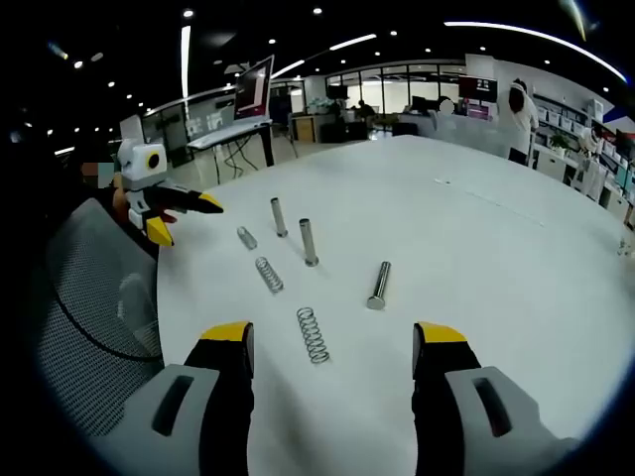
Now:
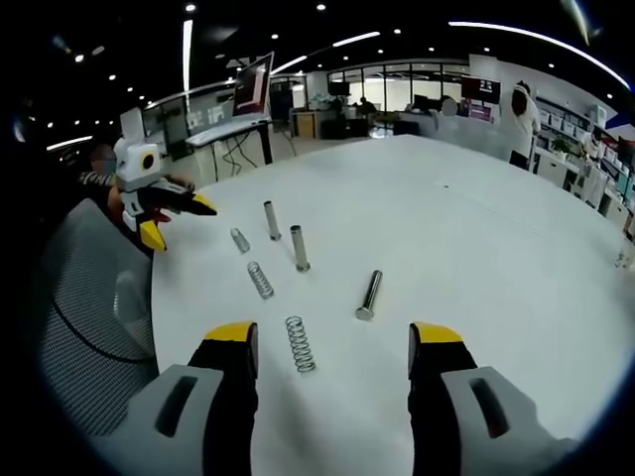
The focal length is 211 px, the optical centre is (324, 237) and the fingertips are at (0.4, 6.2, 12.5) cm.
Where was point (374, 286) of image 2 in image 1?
[383, 276]
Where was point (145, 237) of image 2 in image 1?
[152, 233]
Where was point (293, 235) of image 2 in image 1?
[301, 228]
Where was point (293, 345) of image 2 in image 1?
[305, 336]
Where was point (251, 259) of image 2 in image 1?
[259, 255]
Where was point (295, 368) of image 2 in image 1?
[308, 359]
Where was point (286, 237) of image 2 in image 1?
[293, 233]
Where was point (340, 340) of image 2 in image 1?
[353, 330]
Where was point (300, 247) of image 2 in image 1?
[308, 241]
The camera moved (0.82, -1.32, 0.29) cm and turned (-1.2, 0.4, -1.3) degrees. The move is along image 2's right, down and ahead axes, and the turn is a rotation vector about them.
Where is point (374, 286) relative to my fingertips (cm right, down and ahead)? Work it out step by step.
Same point in image 1: (383, 276)
Lens distortion: small
Corrected for the turn = (383, 276) rotated by (1.2, -0.4, 1.3) degrees = (380, 273)
Parallax in y = 273 - 286 = -13 px
Pixels from centre = 273 - 237 = 36 px
Depth = (focal length * move down - pixels from centre * move ahead) / parallax = (211 * (-1.32) - 36 * 0.29) / (-13) = (-278.52 - 10.44) / (-13) = -288.96 / (-13) = 22.2 cm
Right of the camera ~ 5.5 cm
Down from the camera ~ 5.4 cm
Offset = (right, down, depth) - fingertips = (5.5, 5.4, 22.2) - (0.4, 6.2, 12.5) = (5.1, -0.8, 9.7) cm
Between the fingers? no
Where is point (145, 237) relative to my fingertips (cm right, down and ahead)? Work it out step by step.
Same point in image 1: (152, 233)
Lens distortion: too large to triangulate
Depth by eye ~ 18.7 cm
Right of the camera ~ -21.8 cm
Down from the camera ~ 0.1 cm
Offset = (right, down, depth) - fingertips = (-21.8, 0.1, 18.7) - (0.4, 6.2, 12.5) = (-22.2, -6.1, 6.2) cm
Between the fingers? no
